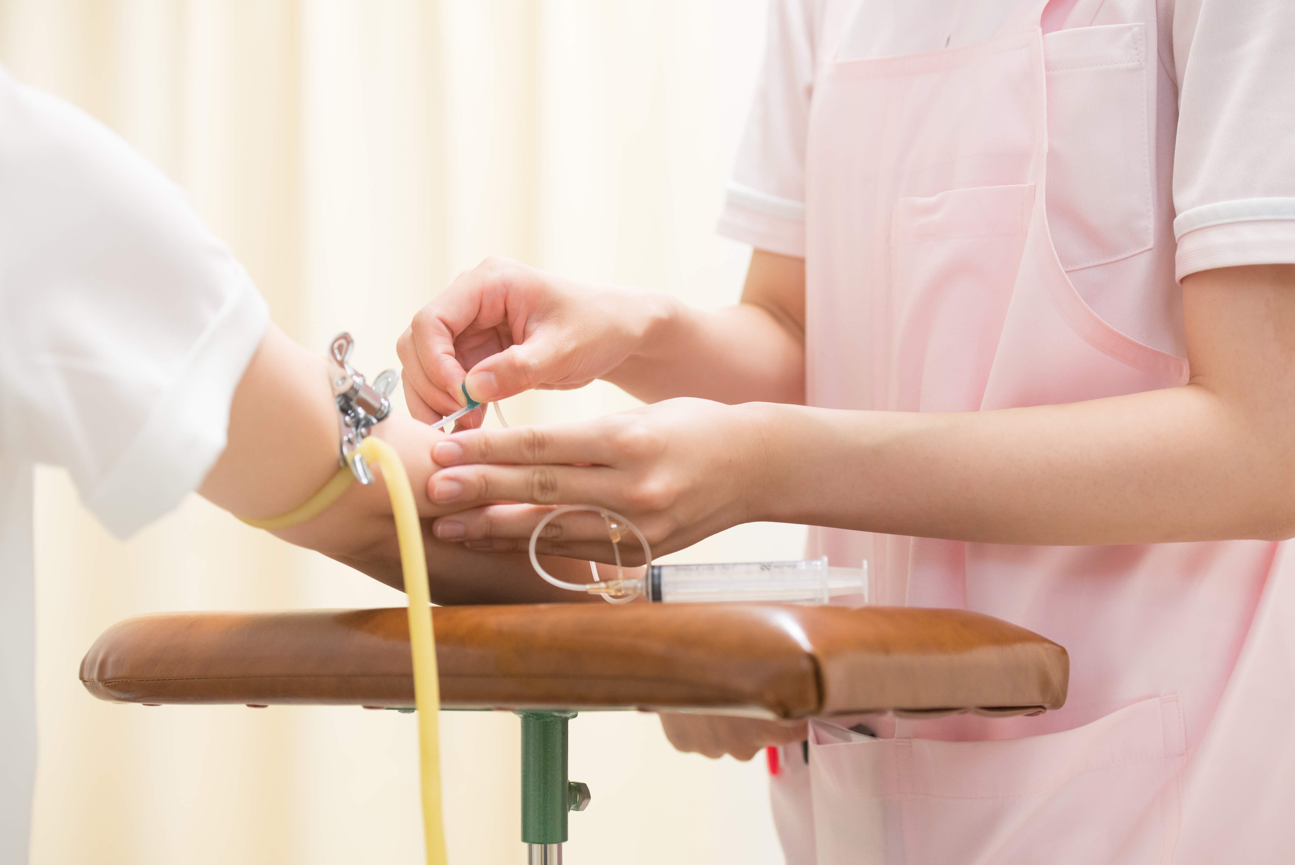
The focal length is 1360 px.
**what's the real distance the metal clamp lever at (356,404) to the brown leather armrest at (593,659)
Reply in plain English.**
~22.3 cm

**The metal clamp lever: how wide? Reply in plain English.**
Close to 2.8 cm.

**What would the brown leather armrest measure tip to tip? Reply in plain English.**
43.0 cm, roughly.

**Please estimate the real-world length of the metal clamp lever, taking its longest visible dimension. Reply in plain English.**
It's about 7.9 cm long.

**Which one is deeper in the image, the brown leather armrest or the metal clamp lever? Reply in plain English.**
The metal clamp lever, it's more distant.

